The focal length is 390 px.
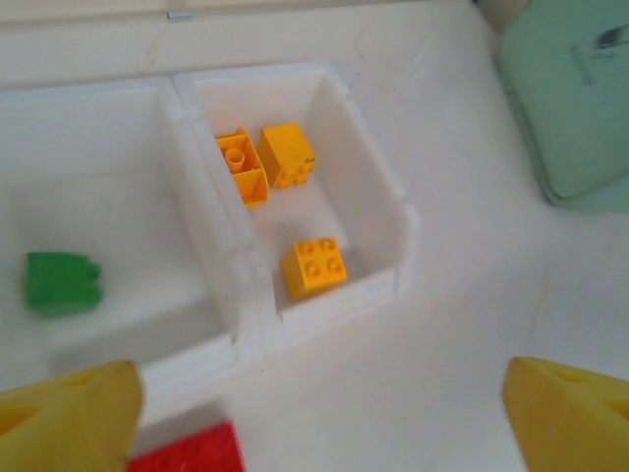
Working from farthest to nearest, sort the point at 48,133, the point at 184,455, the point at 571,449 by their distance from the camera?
1. the point at 48,133
2. the point at 184,455
3. the point at 571,449

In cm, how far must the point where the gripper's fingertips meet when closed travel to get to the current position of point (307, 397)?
18.4

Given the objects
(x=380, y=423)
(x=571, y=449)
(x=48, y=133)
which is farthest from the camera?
(x=380, y=423)

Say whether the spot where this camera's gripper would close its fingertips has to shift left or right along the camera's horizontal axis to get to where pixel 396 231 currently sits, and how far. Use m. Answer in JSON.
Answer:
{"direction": "right", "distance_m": 0.054}

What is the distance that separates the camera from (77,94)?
0.745 ft

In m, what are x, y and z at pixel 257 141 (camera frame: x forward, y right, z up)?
(0.314, -0.046, 0.077)

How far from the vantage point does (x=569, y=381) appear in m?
0.077

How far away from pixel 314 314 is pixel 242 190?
102 mm

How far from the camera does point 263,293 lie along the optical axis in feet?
0.697

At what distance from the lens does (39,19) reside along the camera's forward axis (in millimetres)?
329

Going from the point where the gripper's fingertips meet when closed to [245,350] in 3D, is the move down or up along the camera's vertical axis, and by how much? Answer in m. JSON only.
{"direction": "down", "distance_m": 0.033}

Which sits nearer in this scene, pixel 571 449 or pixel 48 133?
pixel 571 449

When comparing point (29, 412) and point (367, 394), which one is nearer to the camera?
point (29, 412)

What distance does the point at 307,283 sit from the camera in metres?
0.250

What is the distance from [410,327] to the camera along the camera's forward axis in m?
0.308

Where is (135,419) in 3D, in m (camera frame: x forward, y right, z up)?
(0.093, -0.043, -0.044)

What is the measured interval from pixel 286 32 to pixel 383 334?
1.059 feet

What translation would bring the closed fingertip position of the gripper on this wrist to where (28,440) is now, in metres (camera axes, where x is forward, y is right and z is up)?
(-0.033, -0.047, 0.002)

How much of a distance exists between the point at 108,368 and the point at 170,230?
0.662 ft

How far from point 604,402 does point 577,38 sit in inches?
17.68

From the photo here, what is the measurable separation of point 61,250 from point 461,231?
32.7 cm

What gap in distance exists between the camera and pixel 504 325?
338 mm

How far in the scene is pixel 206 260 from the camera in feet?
0.811

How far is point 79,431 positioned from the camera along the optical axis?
72 millimetres

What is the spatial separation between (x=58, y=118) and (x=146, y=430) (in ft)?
0.638

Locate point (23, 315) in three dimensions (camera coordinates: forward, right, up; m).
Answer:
(0.222, -0.170, -0.046)

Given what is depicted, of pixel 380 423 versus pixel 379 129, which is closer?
pixel 380 423
